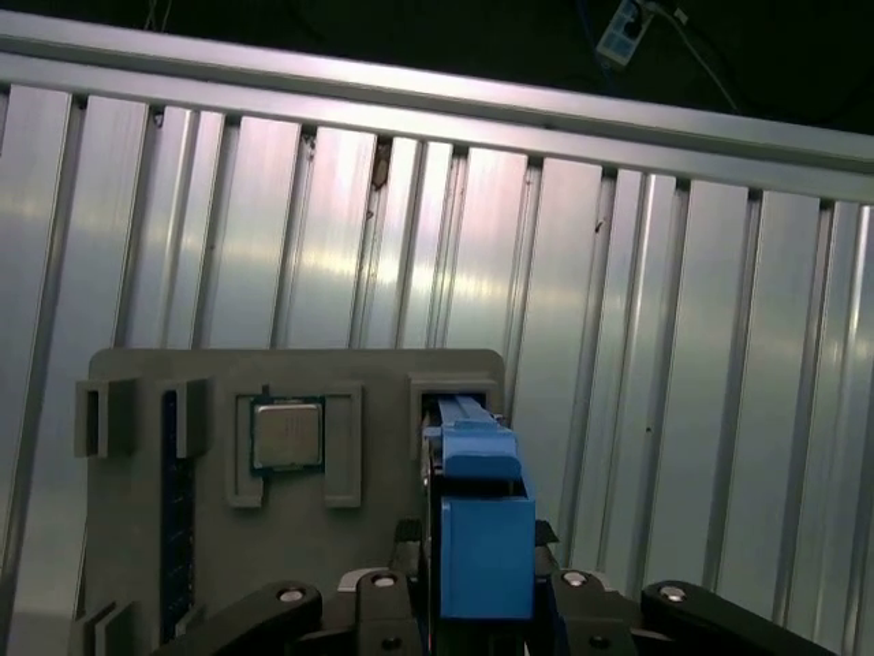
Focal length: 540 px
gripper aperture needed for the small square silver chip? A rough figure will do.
3cm
